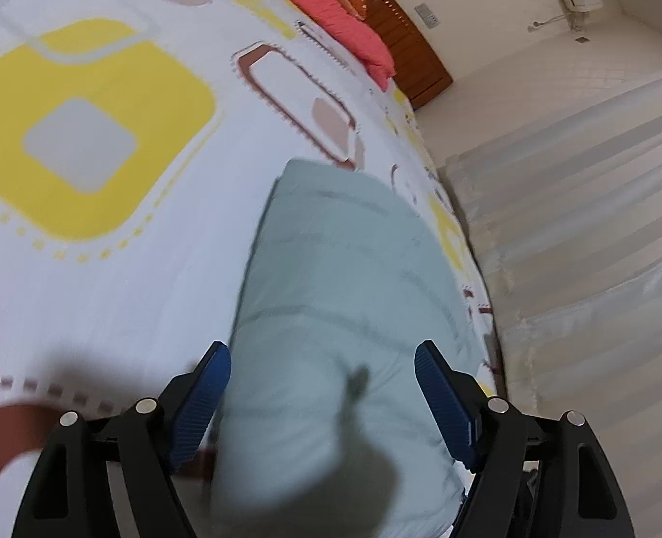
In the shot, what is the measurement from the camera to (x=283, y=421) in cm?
11.5

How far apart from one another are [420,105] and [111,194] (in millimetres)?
1911

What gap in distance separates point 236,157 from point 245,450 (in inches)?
8.37

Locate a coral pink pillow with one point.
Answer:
(338, 14)

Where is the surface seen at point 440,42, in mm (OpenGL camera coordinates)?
(670, 1364, -1319)

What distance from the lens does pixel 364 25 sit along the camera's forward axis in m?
0.978

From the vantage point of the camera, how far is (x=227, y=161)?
21.6 cm

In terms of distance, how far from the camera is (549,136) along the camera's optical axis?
80.9 centimetres

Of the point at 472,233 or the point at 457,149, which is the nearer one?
the point at 472,233

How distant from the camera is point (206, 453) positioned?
119 mm

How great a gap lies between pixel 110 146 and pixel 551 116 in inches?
51.72

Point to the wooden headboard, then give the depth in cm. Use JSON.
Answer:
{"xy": [400, 33], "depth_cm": 126.1}

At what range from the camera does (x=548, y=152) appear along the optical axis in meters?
0.809

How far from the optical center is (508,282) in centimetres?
77.1

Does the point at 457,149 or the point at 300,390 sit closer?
the point at 300,390

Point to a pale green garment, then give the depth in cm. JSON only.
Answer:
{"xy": [338, 325], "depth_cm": 15.4}

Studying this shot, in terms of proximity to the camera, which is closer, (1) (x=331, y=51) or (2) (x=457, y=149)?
(1) (x=331, y=51)

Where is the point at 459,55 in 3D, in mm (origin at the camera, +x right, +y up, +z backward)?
(810, 1322, -1366)

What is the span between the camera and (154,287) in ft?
0.447

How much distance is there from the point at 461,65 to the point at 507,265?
1.440 metres

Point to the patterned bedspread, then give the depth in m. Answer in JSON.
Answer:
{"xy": [84, 268], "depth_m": 0.107}
